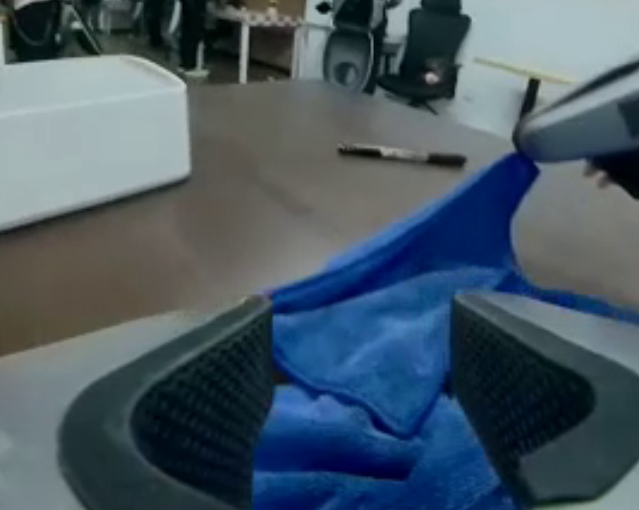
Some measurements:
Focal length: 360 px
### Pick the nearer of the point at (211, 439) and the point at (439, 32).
the point at (211, 439)

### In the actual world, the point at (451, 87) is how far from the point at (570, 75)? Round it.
0.84 m

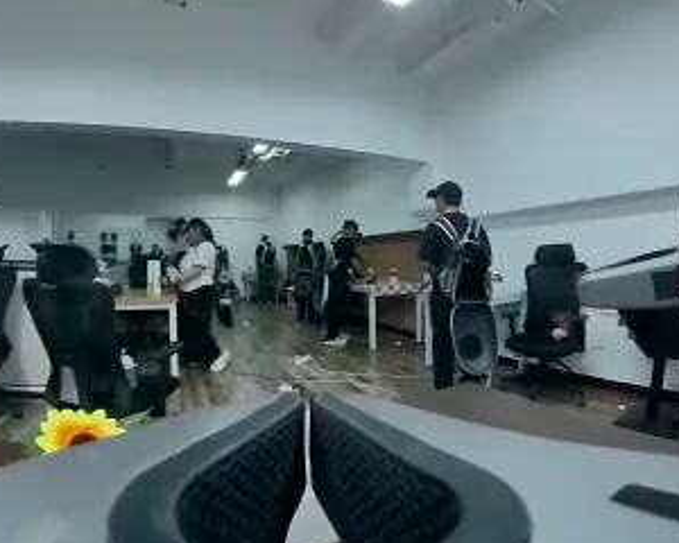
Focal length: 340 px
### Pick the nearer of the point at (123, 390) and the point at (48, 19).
the point at (123, 390)

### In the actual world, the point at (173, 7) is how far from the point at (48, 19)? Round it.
1.06 m

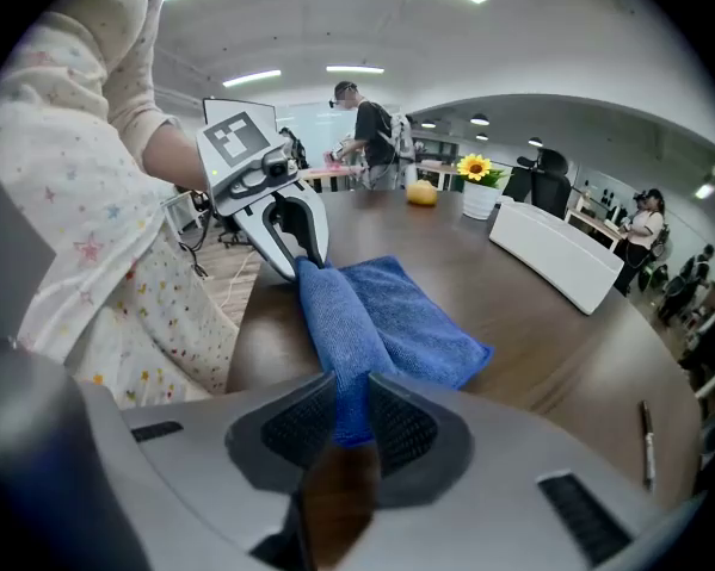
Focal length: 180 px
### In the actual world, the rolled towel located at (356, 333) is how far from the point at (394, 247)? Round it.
0.21 m

